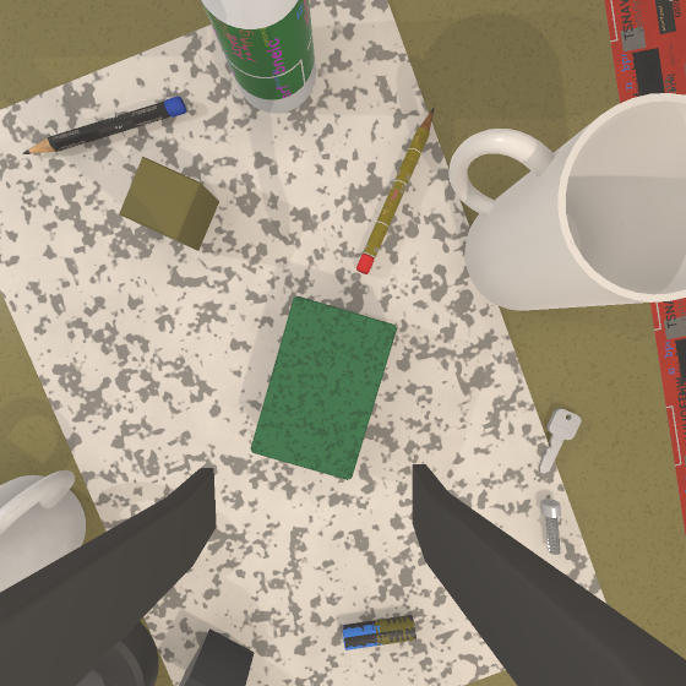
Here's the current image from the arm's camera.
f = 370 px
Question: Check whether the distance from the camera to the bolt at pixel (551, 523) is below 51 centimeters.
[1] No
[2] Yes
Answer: [2] Yes

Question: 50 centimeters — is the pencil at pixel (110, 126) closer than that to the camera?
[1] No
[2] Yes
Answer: [2] Yes

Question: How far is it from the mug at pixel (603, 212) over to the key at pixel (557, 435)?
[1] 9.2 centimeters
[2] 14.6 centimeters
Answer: [2] 14.6 centimeters

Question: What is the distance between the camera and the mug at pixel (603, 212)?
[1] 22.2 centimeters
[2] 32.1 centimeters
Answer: [1] 22.2 centimeters

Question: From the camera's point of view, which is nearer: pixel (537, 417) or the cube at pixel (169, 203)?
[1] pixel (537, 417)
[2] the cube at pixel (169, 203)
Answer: [2] the cube at pixel (169, 203)

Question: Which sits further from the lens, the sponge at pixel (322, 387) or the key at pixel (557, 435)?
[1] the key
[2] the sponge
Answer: [1] the key

